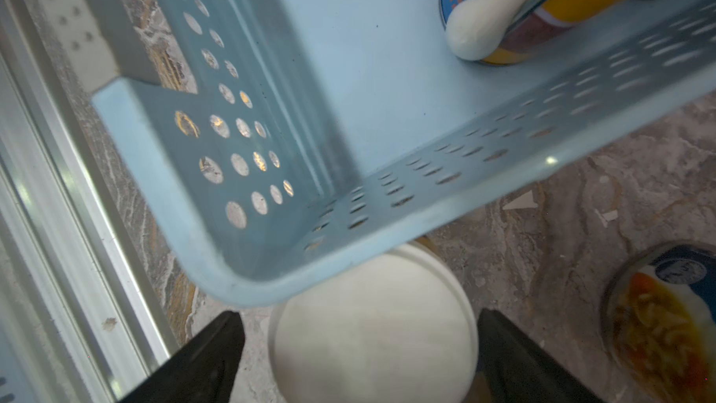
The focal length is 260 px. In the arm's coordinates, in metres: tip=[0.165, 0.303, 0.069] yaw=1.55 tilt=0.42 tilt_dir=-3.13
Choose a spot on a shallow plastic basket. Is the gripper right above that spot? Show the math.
Shallow plastic basket: at (376, 135)
Going straight down, the gripper lands at: (366, 325)
Offset right in the image ≈ 0.005 m
Offset up in the image ≈ 0.069 m
Image right, in the arm's axes = (cos(yaw), sin(yaw)) = (cos(1.55), sin(1.55)) = (0.021, 1.000)
Image up, in the arm's axes = (-sin(yaw), cos(yaw)) = (-1.000, 0.021)
Move = offset right * image right + offset up * image up = 0.005 * (0.021, 1.000) + 0.069 * (-1.000, 0.021) = (-0.069, 0.006) m
Target = tip + move = (0.165, 0.303) + (-0.069, 0.006) = (0.096, 0.309) m
Distance to move = sqrt((-0.069)^2 + 0.006^2) = 0.069 m
Lined up (within 0.02 m)? 0.069 >= 0.02, so no
